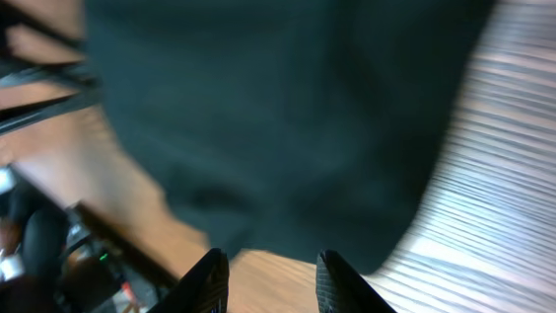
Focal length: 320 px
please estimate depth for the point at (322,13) 0.14m
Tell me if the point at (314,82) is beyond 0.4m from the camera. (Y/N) N
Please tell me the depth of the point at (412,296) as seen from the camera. 0.19m
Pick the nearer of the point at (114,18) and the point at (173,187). the point at (114,18)
